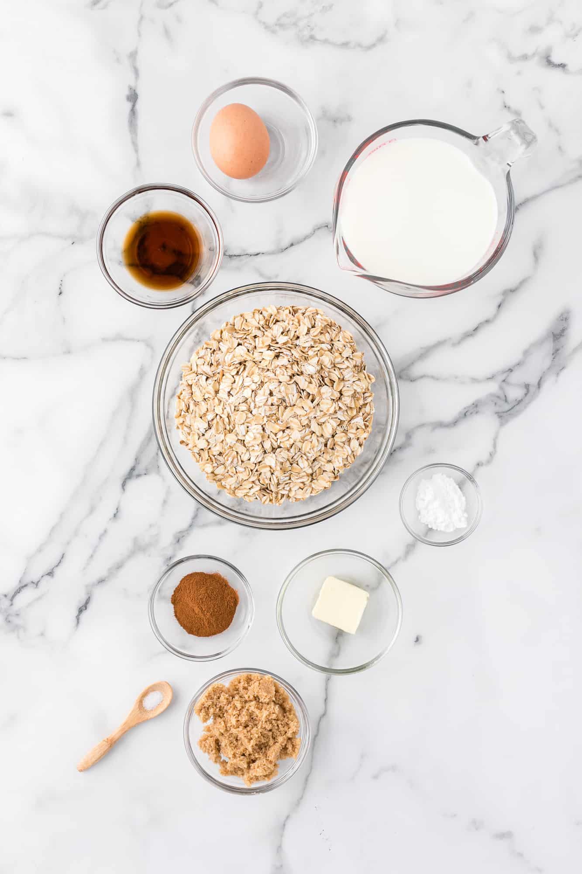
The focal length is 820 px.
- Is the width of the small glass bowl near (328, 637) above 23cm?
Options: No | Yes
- No
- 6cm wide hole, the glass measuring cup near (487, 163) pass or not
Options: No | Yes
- No
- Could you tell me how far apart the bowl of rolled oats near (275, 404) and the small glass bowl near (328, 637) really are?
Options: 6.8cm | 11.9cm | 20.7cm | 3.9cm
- 20.7cm
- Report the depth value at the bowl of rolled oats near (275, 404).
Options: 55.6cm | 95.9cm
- 55.6cm
